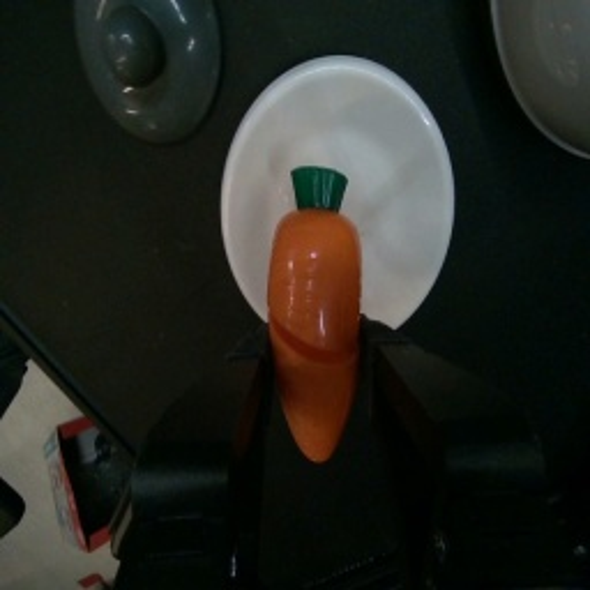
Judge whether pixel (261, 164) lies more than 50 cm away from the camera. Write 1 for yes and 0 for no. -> 0
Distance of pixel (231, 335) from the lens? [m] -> 0.278 m or so.
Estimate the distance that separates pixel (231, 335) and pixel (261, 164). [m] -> About 0.106 m apart.
